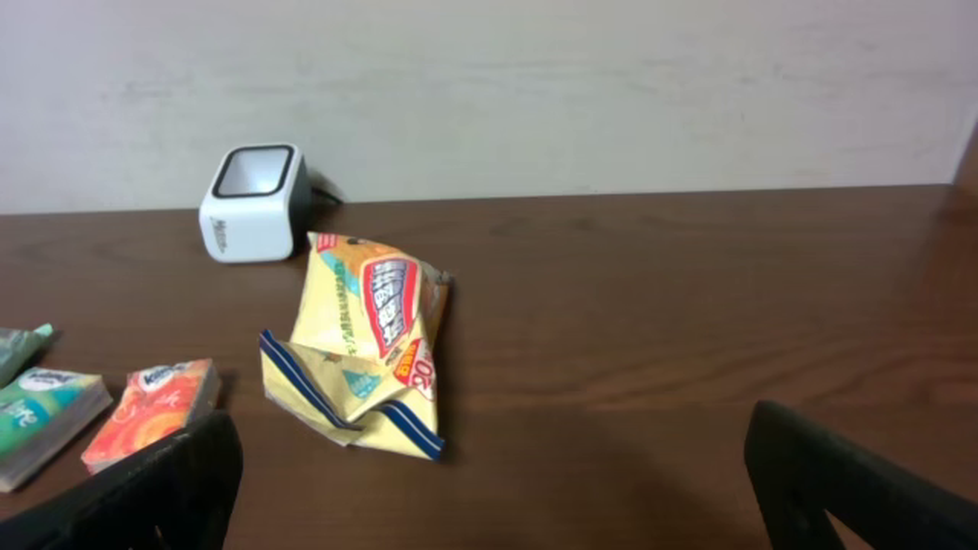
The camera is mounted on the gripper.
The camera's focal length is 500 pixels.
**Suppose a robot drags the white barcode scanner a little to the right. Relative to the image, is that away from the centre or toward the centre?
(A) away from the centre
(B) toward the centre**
(B)

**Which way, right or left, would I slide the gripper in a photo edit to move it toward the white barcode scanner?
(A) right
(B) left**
(B)

